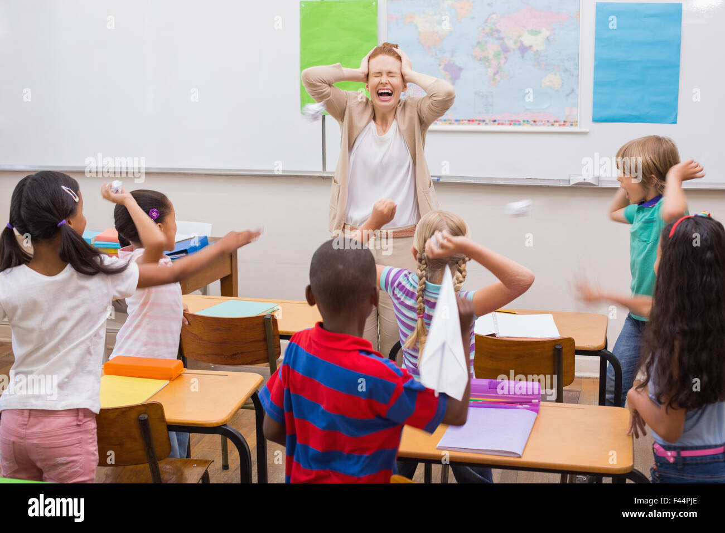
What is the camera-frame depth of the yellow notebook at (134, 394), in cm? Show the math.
Edge pixels: (100, 382), (169, 382)
True span across the view ≈ 19.7 cm
Apparent span = 169 - 100 = 69 px
Focal length ≈ 700 px
Depth = focal length · true span / apparent span = 700 · 19.7 / 69 = 199.9 cm
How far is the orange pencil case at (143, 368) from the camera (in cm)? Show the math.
Edge pixels: (104, 364), (184, 370)
True span across the view ≈ 24.4 cm
Apparent span = √((184 - 104)² + (370 - 364)²) = 80 px
Depth = focal length · true span / apparent span = 700 · 24.4 / 80 = 213.5 cm
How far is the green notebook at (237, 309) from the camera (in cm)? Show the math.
Edge pixels: (195, 313), (277, 312)
True span across the view ≈ 33.9 cm
Apparent span = √((277 - 195)² + (313 - 312)²) = 82 px
Depth = focal length · true span / apparent span = 700 · 33.9 / 82 = 289.4 cm
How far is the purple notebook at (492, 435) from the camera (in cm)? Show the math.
Edge pixels: (437, 448), (536, 414)
True span across the view ≈ 25.6 cm
Apparent span = √((536 - 437)² + (448 - 414)²) = 105 px
Depth = focal length · true span / apparent span = 700 · 25.6 / 105 = 170.7 cm
